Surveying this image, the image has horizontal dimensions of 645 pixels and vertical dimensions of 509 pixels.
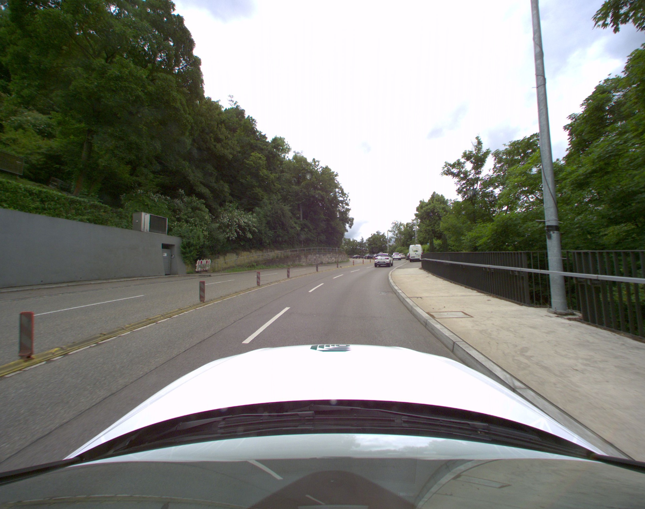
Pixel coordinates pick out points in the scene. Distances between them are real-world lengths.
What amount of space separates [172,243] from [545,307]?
20.3 meters

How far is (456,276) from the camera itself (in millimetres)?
10374

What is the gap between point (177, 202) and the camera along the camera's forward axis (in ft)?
69.9

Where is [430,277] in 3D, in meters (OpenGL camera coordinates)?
(5.49, -1.29, -12.78)

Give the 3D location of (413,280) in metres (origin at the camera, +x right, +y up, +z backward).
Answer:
(4.25, -1.34, -11.81)

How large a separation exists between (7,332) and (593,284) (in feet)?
36.1

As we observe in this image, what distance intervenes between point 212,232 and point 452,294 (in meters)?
20.2

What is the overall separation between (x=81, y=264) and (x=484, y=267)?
58.8ft

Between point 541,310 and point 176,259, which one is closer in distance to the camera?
point 541,310

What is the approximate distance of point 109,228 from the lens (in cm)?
1362

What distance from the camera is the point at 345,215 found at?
2219 inches

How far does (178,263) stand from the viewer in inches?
701

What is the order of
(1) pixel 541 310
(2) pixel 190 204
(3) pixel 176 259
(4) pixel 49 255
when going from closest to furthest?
1. (1) pixel 541 310
2. (4) pixel 49 255
3. (3) pixel 176 259
4. (2) pixel 190 204

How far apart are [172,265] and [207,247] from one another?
4057 mm

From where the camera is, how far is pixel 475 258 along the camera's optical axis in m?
8.49

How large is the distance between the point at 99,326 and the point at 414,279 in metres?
11.9

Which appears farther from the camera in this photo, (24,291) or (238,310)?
(24,291)

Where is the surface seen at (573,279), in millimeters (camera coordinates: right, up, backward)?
(4593, -483, -4499)

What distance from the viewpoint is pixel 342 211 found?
48782 mm

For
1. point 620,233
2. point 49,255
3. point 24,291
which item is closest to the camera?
point 620,233

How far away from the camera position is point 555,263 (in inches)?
202

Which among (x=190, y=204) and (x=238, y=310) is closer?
(x=238, y=310)

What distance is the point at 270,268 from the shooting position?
26.4 m
